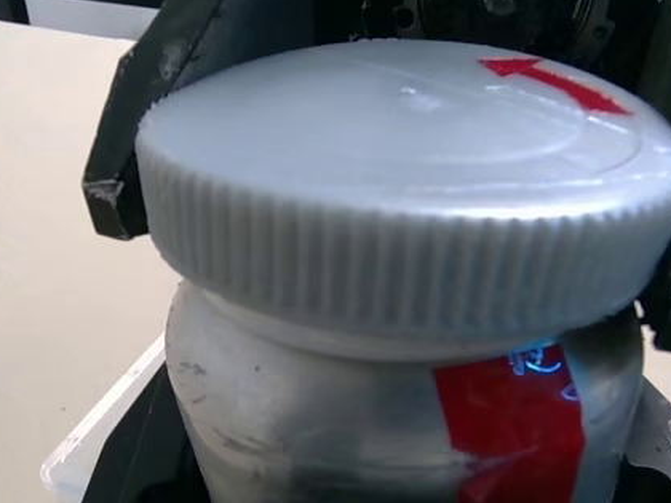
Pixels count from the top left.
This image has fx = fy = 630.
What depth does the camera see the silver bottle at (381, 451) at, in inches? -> Roughly 2.5 in.
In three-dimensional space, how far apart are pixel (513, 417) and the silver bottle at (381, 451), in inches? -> They're about 0.6 in apart.
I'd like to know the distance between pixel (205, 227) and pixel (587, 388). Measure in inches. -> That's roughly 1.7 in.
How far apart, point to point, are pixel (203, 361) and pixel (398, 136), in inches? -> Roughly 1.3 in in a straight line.
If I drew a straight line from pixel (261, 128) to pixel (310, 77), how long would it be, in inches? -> About 0.7 in apart.
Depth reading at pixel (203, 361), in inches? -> Maybe 2.9 in.
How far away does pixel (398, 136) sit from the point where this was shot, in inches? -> Pixel (398, 136) sits about 2.7 in away.
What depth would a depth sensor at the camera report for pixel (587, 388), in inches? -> Pixel (587, 388) sits about 2.6 in away.
